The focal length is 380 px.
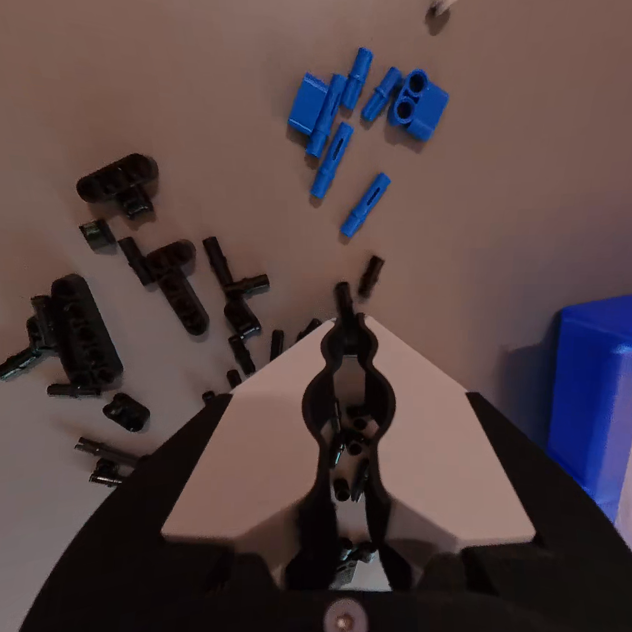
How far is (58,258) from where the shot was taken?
5.55 inches

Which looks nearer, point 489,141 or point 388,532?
point 388,532

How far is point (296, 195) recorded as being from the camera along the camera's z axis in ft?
0.464

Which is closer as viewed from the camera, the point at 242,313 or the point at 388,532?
the point at 388,532

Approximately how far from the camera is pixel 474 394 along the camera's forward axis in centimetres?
9.0

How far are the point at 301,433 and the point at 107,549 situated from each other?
0.126 ft

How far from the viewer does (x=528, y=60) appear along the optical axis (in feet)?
0.440

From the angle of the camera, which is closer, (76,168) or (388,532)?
(388,532)

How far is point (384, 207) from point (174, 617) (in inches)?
5.21

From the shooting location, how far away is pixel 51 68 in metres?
0.126

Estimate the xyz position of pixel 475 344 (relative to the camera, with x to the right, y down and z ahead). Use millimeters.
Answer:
(72, 13, 165)

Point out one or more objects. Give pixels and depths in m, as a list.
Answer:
- short black pin (342, 298): 0.148 m

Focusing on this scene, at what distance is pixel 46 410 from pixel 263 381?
0.109 m

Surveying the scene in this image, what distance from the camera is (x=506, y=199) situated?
0.147 metres

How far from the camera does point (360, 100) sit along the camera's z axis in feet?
0.440

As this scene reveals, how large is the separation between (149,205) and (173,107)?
1.20 inches

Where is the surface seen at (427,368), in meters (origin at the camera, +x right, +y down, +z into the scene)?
(0.031, 0.015, 0.100)

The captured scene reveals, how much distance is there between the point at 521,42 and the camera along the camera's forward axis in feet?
0.435
